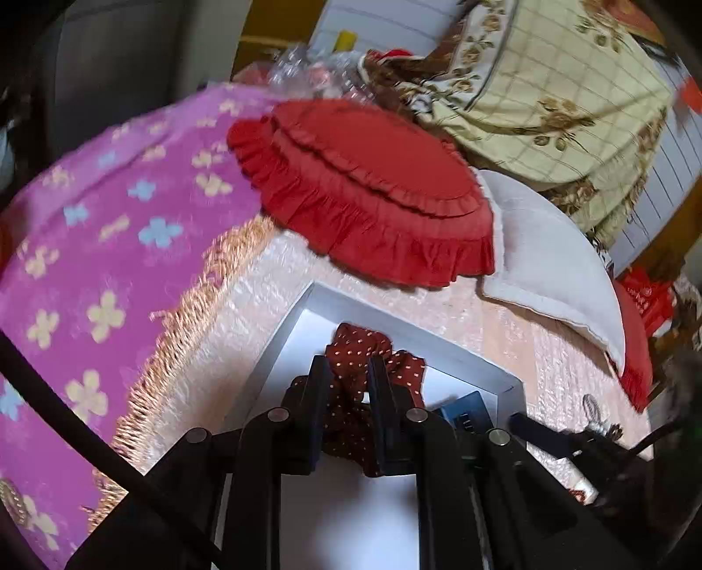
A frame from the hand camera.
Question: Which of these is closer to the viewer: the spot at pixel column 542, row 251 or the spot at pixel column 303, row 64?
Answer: the spot at pixel column 542, row 251

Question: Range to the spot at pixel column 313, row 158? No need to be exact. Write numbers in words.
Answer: twenty-four centimetres

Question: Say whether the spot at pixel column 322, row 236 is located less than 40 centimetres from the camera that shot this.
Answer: yes

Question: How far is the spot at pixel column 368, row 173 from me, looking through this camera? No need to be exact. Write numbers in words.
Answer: twenty-three centimetres

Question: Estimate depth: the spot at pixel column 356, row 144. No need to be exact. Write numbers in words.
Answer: twenty-five centimetres

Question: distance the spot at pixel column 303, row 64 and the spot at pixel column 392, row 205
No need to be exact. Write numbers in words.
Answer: fifty-seven centimetres

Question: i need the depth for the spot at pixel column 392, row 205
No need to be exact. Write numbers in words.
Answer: twenty-three centimetres

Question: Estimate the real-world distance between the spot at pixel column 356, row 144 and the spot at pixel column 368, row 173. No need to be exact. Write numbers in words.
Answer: five centimetres

